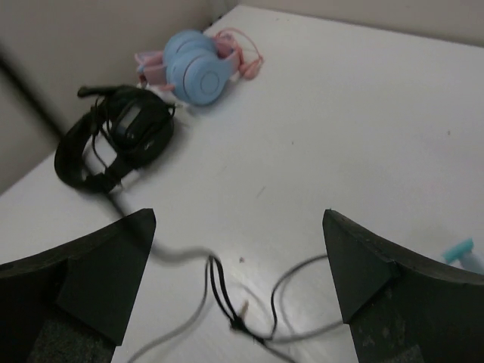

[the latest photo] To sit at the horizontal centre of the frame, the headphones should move right.
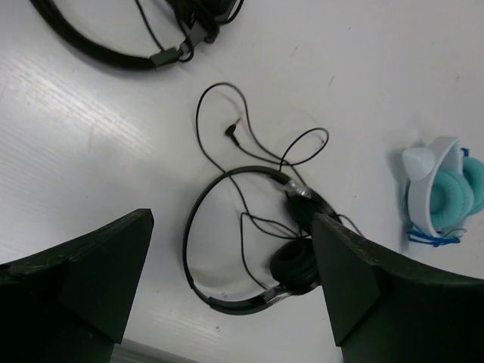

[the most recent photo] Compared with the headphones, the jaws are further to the left in the image.
